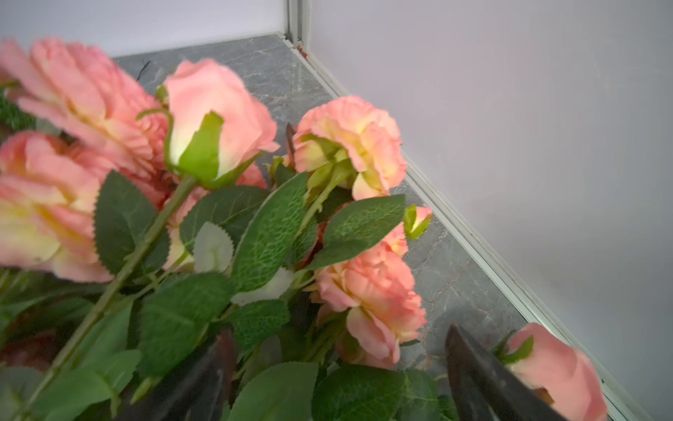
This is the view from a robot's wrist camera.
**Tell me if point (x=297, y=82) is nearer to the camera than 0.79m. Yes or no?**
Yes

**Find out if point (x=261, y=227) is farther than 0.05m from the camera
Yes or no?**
Yes

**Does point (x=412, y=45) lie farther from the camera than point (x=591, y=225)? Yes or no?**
Yes

